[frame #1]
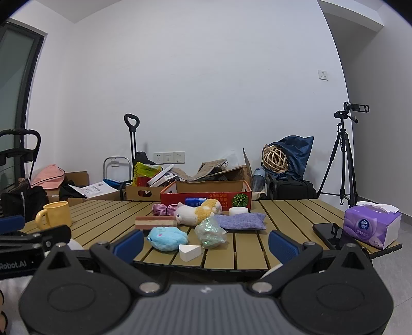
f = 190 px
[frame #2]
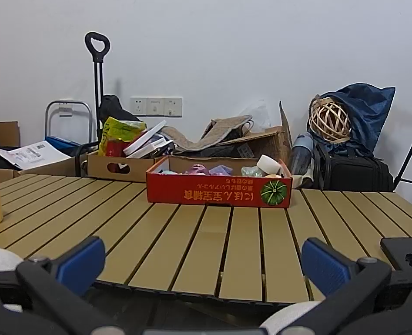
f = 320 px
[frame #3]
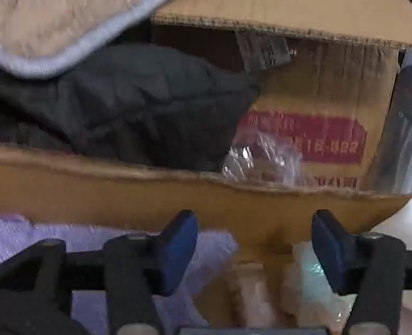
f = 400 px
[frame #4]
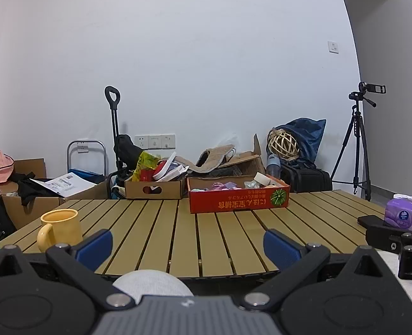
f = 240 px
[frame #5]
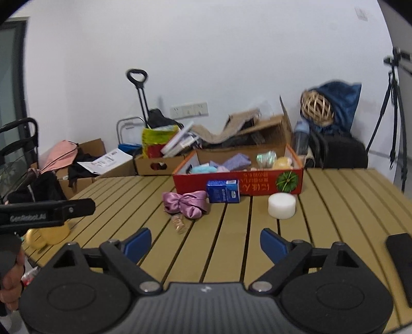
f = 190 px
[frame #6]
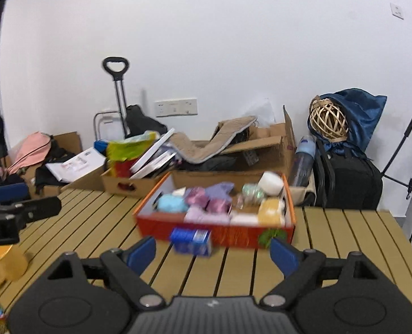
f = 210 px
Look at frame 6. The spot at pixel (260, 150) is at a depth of 68.9 cm.
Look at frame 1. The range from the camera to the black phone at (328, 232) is 37.7 cm.
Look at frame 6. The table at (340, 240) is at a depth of 37.0 cm.
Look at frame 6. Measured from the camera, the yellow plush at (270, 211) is 39.9 cm away.
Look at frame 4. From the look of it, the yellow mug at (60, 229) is 42.0 cm from the camera.
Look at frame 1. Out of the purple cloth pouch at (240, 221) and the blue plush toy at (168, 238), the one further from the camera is the purple cloth pouch.
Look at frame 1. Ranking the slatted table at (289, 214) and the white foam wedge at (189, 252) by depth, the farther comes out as the slatted table.
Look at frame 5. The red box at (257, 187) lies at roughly 44.8 cm from the camera.
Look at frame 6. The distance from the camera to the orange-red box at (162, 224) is 39.8 cm.
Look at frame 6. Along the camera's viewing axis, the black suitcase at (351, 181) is 60.5 cm out.
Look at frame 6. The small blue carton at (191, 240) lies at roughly 36.1 cm from the camera.
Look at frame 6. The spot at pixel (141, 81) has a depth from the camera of 110.9 cm.
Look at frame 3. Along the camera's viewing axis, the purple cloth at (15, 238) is 18.4 cm out.
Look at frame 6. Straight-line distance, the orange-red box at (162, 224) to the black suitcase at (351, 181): 63.3 cm.
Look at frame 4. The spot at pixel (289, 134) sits 129.4 cm from the camera.
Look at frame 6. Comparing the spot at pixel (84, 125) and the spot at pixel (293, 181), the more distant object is the spot at pixel (84, 125).
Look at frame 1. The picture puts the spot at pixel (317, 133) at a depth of 124.3 cm.
